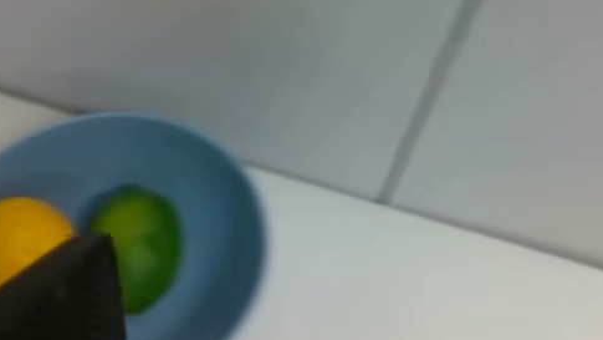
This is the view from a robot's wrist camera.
Along the approach axis, how far is the bowl located at (220, 227) ahead of the jaws, in inches? Answer in a sentence. Answer: The along-axis distance from the fingertips to the bowl located at (220, 227) works out to 13.4in.
What lateral offset do the fingertips have to make up to be aligned with the bowl located at (220, 227), in inches? Answer in a sentence. Answer: The off-center distance of the bowl located at (220, 227) from the gripper centerline is 4.6in to the left.
